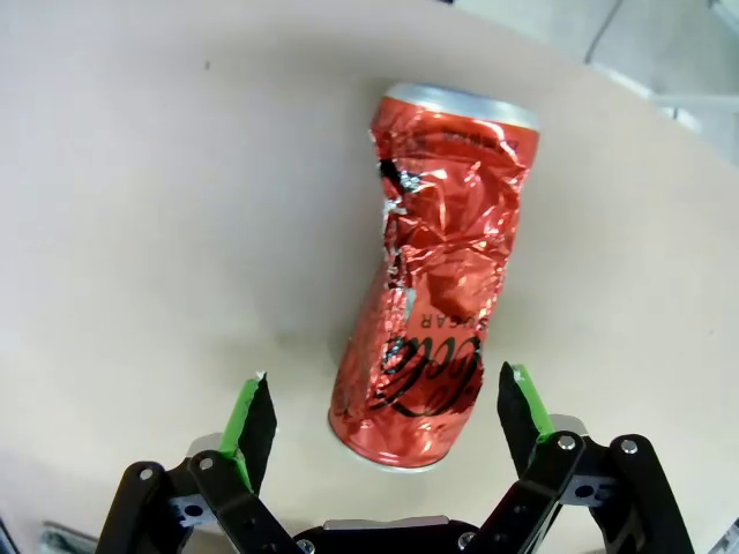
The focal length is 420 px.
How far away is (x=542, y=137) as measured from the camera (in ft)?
0.49

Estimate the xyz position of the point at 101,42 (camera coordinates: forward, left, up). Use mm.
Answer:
(123, 107, 97)

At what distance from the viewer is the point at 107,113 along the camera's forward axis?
133mm

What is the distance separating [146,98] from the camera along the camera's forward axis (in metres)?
0.13

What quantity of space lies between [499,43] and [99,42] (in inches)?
6.19

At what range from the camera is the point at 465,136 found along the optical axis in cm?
10.7

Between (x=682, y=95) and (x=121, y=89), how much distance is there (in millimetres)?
246

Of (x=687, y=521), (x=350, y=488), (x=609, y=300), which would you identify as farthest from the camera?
(x=687, y=521)

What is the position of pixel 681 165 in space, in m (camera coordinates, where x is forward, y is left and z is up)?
(0.157, -0.149, 0.057)

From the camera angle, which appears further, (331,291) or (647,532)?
(331,291)

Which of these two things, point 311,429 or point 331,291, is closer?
point 331,291

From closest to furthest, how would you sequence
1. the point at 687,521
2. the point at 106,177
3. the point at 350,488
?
the point at 106,177, the point at 350,488, the point at 687,521

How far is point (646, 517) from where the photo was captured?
6.9 centimetres

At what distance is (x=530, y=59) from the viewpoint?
0.458ft

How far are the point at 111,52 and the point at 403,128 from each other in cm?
12.2

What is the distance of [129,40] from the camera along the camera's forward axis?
4.91 inches

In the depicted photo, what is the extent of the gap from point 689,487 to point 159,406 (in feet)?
1.24

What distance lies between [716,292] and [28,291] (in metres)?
0.36

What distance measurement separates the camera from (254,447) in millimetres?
120

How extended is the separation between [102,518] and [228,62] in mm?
273

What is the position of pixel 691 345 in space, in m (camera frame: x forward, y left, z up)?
(0.191, -0.184, -0.035)

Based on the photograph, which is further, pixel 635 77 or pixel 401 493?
pixel 401 493

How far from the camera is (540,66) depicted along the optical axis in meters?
0.14
